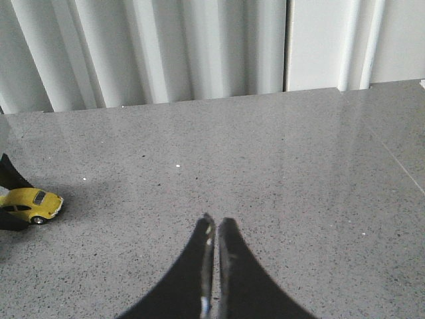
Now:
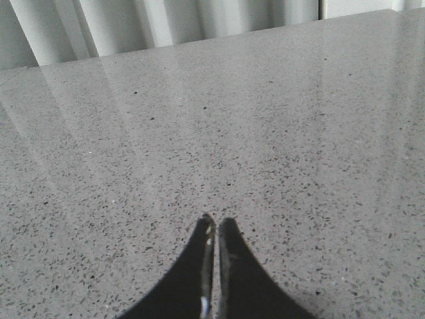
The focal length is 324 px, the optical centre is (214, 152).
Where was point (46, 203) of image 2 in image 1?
[94, 254]
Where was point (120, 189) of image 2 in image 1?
[143, 246]
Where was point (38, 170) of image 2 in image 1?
[82, 225]
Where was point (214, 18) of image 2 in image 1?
[202, 83]
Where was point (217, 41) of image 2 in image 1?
[204, 103]
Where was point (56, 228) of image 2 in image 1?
[106, 273]
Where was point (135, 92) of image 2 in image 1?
[143, 154]
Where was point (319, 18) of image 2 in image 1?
[283, 90]
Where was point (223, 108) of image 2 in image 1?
[209, 180]
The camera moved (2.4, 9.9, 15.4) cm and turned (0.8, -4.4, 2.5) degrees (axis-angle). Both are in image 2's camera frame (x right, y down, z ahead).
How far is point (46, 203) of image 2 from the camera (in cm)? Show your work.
Match in image 1: (94, 254)
Lens distortion: small
Corrected for the turn = (94, 254) rotated by (-0.8, 4.4, -2.5) degrees = (126, 261)
Disparity in x = 126 - 46 = 80 px
Pixels from centre = 126 - 214 = -88 px
Depth = (focal length * move right - pixels from centre * move ahead) / disparity = (324 * 2.4 - (-88) * 15.4) / 80 = (777.6 - (-1355.2)) / 80 = 2132.8 / 80 = 26.7 cm
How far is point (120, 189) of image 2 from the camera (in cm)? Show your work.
Match in image 1: (143, 246)
Lens distortion: small
Corrected for the turn = (143, 246) rotated by (-0.8, 4.4, -2.5) degrees = (173, 252)
Disparity in y = 252 - 189 = 63 px
Pixels from centre = 252 - 152 = 100 px
Depth = (focal length * move down - pixels from centre * move ahead) / disparity = (324 * 9.9 - 100 * 15.4) / 63 = (3207.6 - 1540) / 63 = 1667.6 / 63 = 26.5 cm
